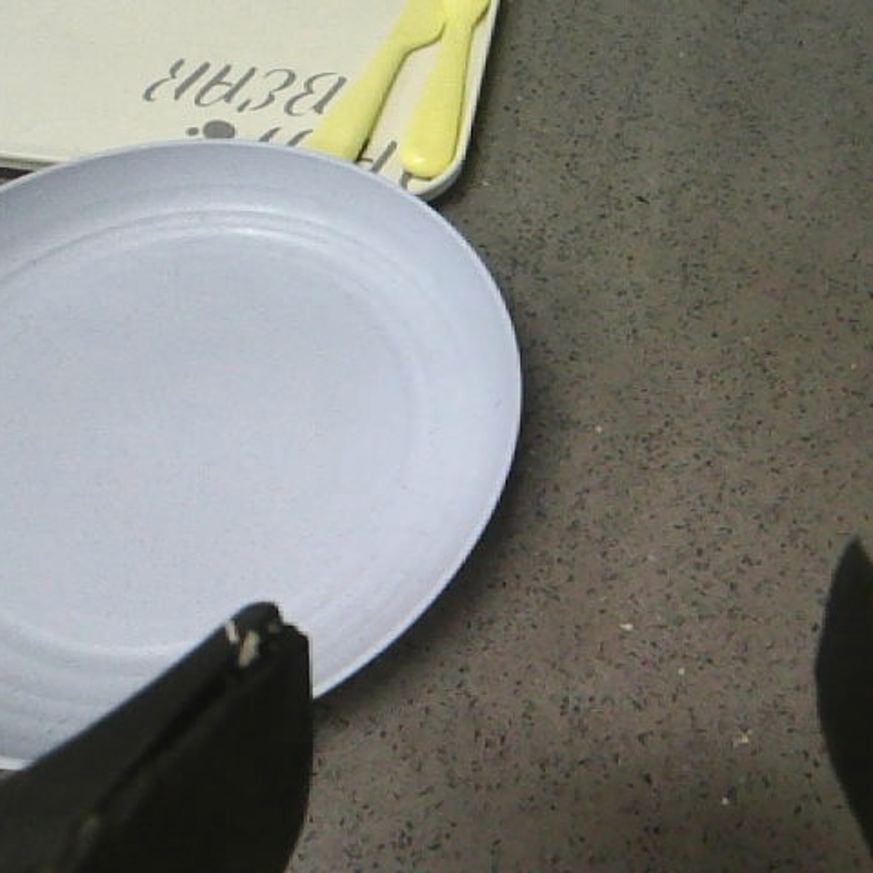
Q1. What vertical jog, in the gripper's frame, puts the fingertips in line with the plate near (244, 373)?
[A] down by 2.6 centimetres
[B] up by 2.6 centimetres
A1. A

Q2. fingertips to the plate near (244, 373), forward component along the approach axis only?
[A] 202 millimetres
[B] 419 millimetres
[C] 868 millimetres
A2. A

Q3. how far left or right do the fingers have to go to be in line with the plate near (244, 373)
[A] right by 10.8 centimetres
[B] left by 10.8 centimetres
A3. B

